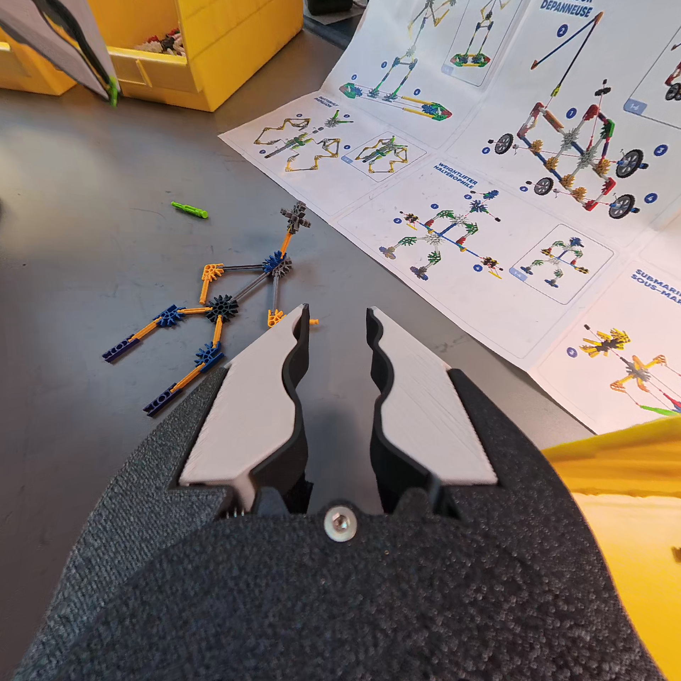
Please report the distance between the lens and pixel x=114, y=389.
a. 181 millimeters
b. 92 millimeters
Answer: a.
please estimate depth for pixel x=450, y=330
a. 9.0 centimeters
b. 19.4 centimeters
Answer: b.
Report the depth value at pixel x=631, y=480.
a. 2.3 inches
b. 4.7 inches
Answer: b.
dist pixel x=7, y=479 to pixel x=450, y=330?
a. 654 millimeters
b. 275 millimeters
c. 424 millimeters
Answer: b.
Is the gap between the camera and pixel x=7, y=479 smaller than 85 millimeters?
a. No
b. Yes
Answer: a.
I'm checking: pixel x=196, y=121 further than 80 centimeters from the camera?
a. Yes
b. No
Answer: b.
